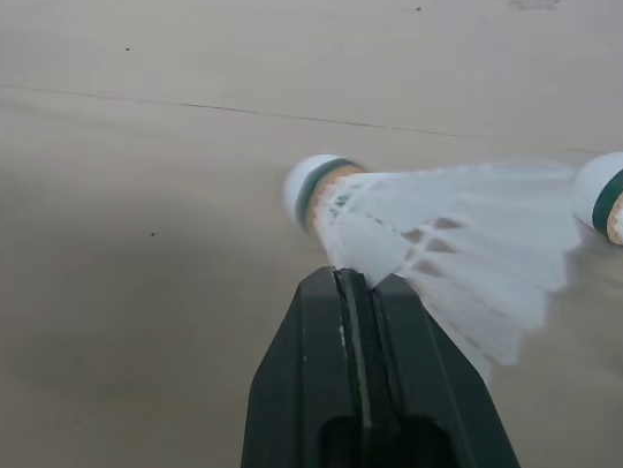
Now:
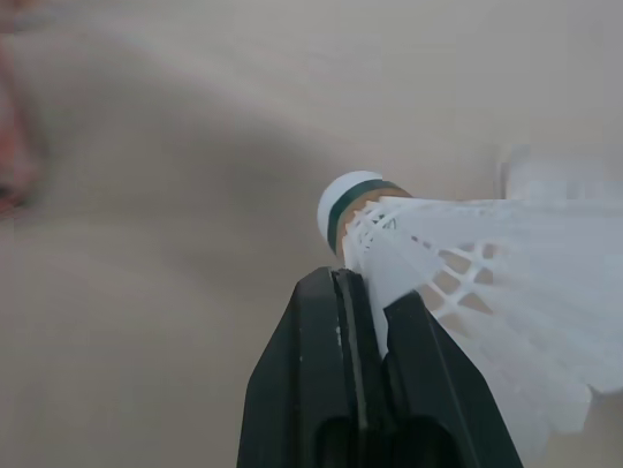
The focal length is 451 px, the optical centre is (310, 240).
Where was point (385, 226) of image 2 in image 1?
moved
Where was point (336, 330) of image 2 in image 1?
on the gripper
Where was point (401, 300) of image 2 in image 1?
on the gripper
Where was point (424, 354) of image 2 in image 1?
on the gripper
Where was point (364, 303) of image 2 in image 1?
on the gripper
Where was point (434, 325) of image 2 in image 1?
on the gripper
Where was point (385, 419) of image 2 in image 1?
on the gripper
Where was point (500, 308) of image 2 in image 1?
moved
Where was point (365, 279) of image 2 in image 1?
on the gripper
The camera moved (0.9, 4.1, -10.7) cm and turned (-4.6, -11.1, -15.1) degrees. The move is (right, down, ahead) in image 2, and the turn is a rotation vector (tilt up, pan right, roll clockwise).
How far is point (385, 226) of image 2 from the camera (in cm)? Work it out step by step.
In image 1: it moved, so can't triangulate
Depth: about 10.8 cm
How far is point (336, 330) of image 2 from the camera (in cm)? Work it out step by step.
In image 1: it moves with the camera, so can't triangulate
Depth: about 6.7 cm
